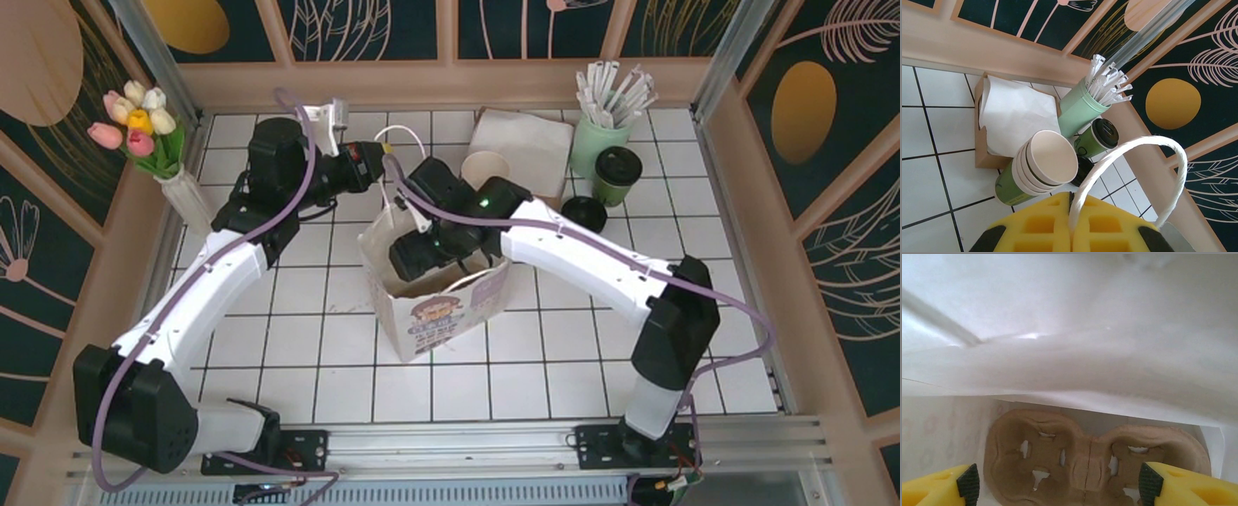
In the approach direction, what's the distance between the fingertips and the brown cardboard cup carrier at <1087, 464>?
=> Still 4.5 inches.
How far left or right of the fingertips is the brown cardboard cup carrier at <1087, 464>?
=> 1.4 inches to the right, approximately.
